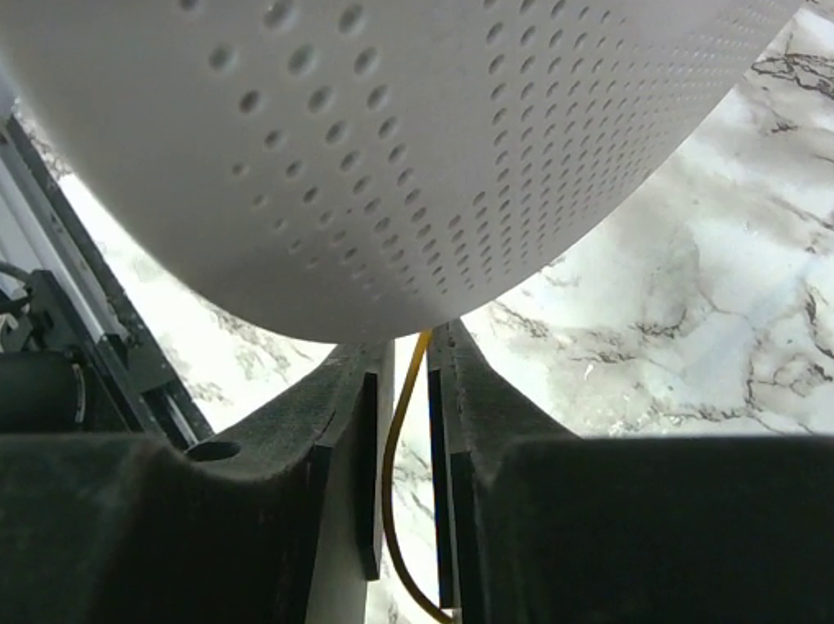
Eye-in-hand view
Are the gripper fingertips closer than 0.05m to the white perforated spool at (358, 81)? no
